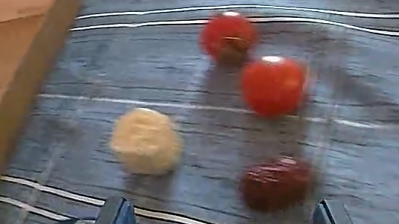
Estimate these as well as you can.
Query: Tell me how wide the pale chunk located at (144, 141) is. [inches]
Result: 1.5 inches.
